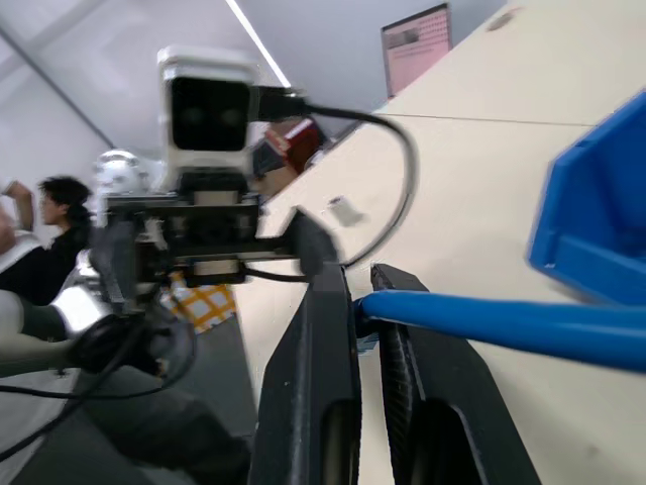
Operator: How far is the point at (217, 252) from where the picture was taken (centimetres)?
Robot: 20.6 centimetres.
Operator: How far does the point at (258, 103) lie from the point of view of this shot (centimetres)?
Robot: 19.9 centimetres.
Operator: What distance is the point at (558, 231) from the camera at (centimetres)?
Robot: 22.4 centimetres.
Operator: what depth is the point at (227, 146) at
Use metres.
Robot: 0.210 metres.
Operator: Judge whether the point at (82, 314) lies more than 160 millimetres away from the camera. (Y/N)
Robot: Y.
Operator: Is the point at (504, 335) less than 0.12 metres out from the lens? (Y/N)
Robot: Y.
